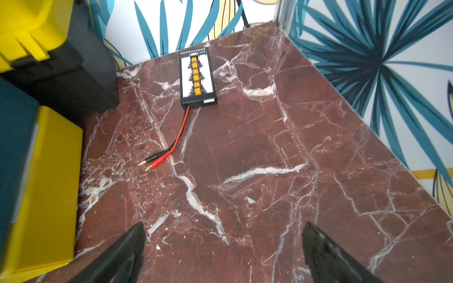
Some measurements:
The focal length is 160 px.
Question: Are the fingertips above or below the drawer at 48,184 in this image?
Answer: below

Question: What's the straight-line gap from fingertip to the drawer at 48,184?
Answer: 25.2 centimetres

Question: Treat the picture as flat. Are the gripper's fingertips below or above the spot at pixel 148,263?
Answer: above

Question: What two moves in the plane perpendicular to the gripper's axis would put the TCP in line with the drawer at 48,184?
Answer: left 22.7 centimetres; down 5.3 centimetres

